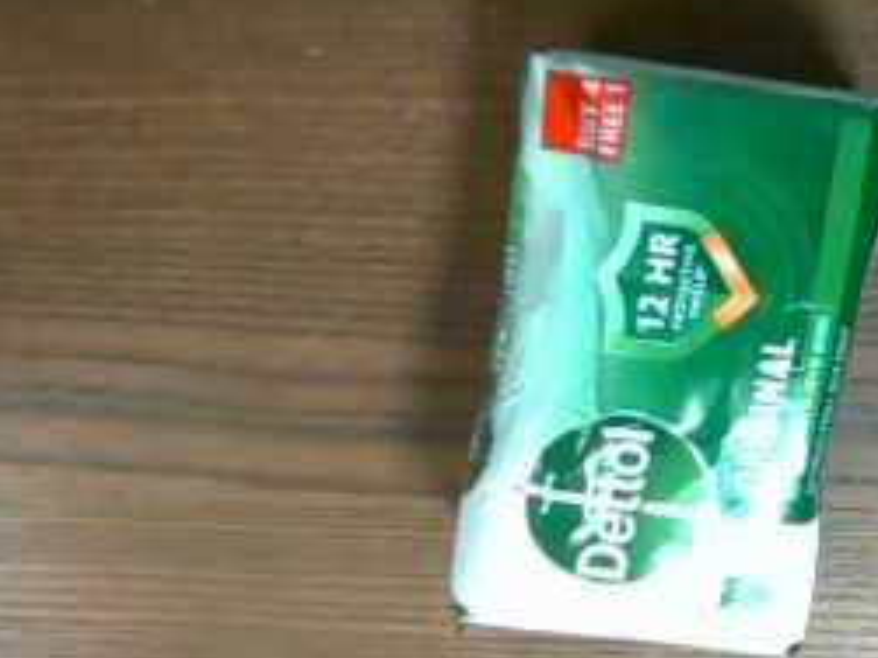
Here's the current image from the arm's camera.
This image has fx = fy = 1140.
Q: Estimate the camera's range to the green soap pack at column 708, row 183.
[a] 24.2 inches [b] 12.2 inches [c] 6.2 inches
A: c
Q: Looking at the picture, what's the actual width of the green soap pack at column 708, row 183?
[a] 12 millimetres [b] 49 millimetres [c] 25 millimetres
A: b
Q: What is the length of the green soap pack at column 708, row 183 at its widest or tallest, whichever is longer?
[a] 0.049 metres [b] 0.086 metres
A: b
